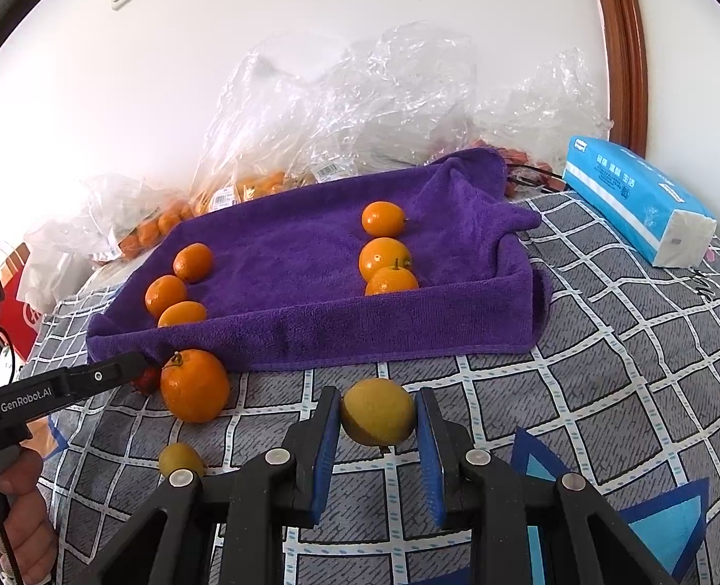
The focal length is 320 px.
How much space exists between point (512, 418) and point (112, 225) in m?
0.54

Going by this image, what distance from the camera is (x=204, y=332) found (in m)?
0.17

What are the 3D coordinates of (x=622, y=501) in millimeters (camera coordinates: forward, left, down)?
(76, -107, 84)

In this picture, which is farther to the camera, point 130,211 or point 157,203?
point 157,203

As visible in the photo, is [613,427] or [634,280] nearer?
[613,427]

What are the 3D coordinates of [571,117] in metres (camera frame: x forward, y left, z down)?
(0.310, -0.273, -0.240)

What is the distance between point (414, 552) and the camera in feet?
0.30

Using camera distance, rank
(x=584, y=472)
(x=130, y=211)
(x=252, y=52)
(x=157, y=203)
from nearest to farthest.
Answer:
(x=584, y=472), (x=252, y=52), (x=130, y=211), (x=157, y=203)

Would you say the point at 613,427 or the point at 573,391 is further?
the point at 573,391

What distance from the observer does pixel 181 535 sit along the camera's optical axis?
0.142ft

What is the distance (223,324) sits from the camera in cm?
17.1

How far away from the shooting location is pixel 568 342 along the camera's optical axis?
145 millimetres

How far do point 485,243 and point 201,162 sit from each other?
0.41 metres

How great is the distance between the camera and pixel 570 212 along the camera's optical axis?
0.791 ft

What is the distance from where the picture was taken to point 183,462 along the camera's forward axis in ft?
0.41

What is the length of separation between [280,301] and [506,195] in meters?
0.24

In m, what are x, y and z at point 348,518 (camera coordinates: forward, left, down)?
(0.107, 0.006, 0.092)

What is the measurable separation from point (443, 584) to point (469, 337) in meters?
0.12

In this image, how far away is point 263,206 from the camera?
1.106 feet

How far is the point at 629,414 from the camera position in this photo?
0.10 meters

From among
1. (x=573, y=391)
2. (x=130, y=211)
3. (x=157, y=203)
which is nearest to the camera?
(x=573, y=391)

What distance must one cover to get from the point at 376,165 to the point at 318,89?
0.506 ft

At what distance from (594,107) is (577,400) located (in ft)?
1.28
